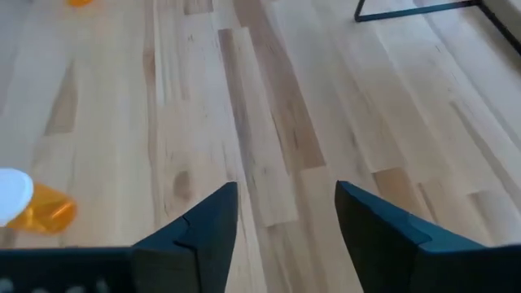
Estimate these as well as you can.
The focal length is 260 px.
In the approach direction, what's the distance between the fingertips and the white cap seen at (17, 187)? Answer in a sentence.
=> To be level with the white cap seen at (17, 187), the gripper must still advance 81 mm.
how far is the orange bottle seen at (37, 207) away from the gripper tips
Answer in a sentence.
=> The gap between the jaw tips and the orange bottle seen at (37, 207) is about 230 mm.
In which lateral direction, left or right, does the white cap seen at (17, 187) sit relative to the gripper? Answer in a sentence.
=> Aligning the TCP with the white cap seen at (17, 187) requires a shift to the left.
